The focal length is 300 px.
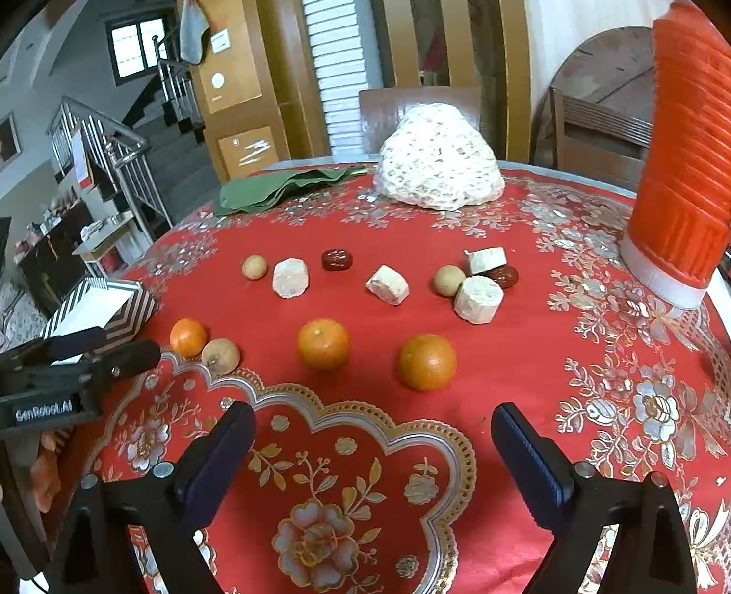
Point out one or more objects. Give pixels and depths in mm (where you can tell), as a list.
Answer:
- orange ribbed thermos [690, 155]
- tan round fruit [220, 355]: 188 mm
- striped white box [99, 312]

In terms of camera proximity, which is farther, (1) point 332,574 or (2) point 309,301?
(2) point 309,301

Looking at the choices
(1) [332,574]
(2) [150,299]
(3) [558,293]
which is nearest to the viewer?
(1) [332,574]

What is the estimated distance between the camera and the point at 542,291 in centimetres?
22.1

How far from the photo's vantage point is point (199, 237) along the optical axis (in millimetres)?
403

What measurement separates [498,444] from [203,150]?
3.346m

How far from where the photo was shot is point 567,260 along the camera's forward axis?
0.248 m

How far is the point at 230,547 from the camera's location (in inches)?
4.26

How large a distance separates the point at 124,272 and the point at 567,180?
0.767 metres

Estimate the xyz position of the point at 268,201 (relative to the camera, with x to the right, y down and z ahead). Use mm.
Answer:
(-147, -147, 428)

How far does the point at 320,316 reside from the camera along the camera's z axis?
235mm

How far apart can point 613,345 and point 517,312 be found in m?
0.085

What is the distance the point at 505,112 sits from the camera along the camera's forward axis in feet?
2.436

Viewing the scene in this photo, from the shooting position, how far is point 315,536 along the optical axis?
4.50 inches

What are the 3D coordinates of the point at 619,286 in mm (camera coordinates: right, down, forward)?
(241, -17, 213)

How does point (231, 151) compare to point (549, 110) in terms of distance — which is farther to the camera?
point (231, 151)

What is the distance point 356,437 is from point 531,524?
109mm

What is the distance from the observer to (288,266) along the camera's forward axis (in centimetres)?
24.8
